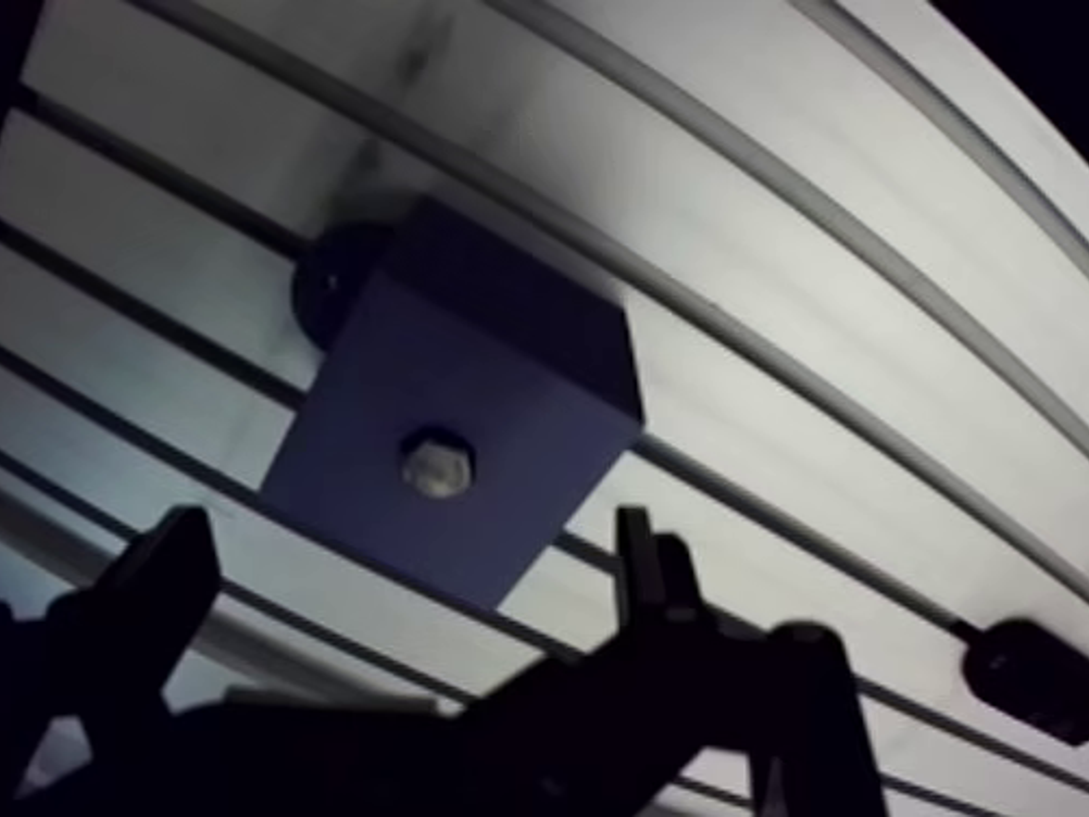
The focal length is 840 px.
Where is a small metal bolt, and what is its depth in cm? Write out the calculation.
Position in the image: (437, 461)
Edges: (403, 463), (472, 463)
Size in the image = 472 - 403 = 69 px
Physical size ≈ 1.7 cm
Distance from the camera = focal length × physical size / size in the image = 840 × 1.7 / 69 = 20.7 cm
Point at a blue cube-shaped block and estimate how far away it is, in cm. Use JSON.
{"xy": [483, 350], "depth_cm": 19.3}
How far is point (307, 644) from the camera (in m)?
0.34
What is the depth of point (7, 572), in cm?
30.8
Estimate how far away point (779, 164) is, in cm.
24.2
